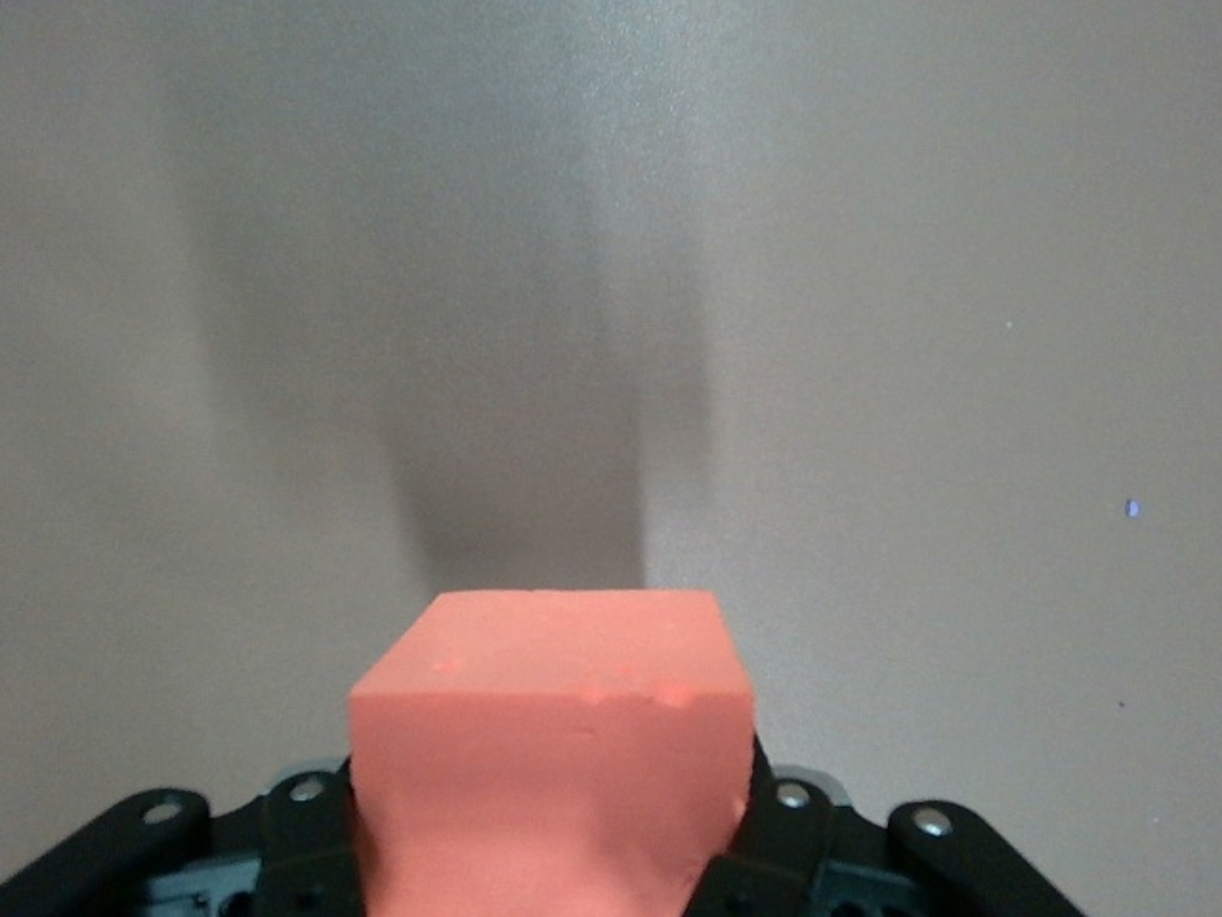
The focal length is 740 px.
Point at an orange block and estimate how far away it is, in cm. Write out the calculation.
Location: (554, 740)
Opposite edges: (352, 753), (751, 753)
Size in the image = 751 - 352 = 399 px
Actual size ≈ 6.0 cm
Depth = focal length × actual size / size in the image = 740 × 6.0 / 399 = 11.1 cm
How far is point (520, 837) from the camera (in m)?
0.112
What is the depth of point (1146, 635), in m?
0.240
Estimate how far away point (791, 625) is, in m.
0.235
